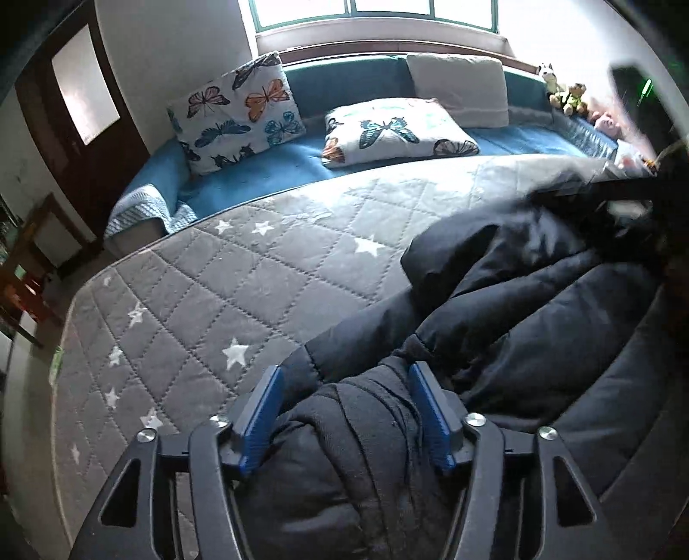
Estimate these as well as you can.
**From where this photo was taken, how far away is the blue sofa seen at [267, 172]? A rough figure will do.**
about 903 mm

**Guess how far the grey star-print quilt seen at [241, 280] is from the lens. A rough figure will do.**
about 232 mm

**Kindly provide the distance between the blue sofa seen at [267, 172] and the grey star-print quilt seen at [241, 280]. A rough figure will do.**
about 835 mm

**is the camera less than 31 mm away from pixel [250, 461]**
nope

